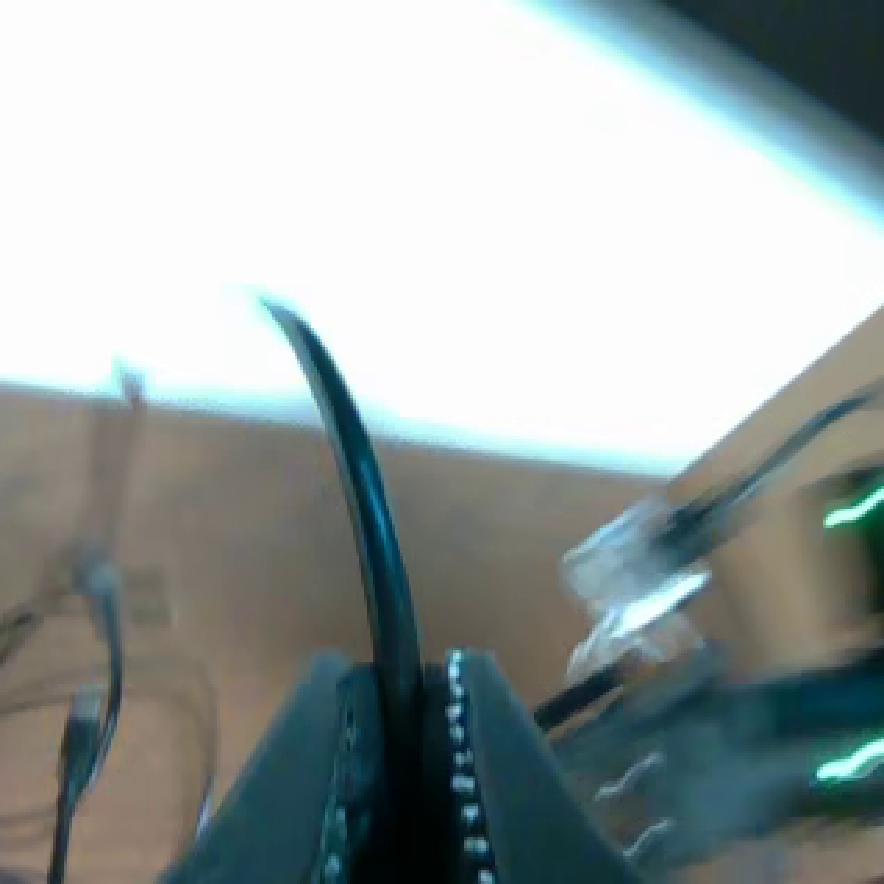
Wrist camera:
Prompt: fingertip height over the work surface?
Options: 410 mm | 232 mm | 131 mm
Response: 410 mm

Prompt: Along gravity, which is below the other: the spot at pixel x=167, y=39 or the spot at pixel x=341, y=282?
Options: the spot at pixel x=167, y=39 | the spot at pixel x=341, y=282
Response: the spot at pixel x=341, y=282

